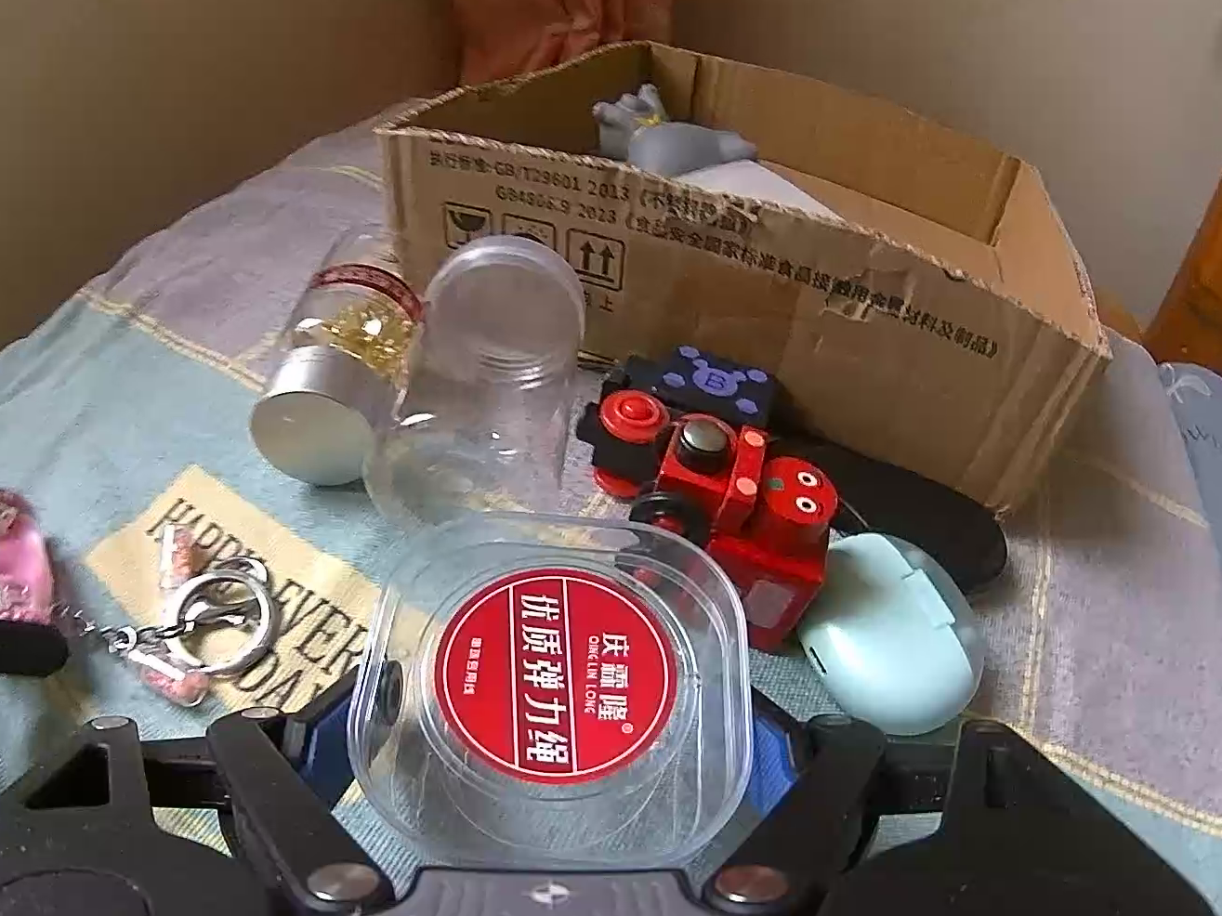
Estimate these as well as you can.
<question>Looking at this photo's reflection in a mirror, which side of the picture is the silver lid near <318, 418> on, right or left?</question>
<answer>right</answer>
<question>To group a napkin with the silver lid, which side of the photo, left or right, should it be placed on?</question>
<answer>left</answer>
<question>Would taping a card over the left half of the image leave the cardboard box near <932, 334> mostly uncovered?</question>
<answer>yes</answer>
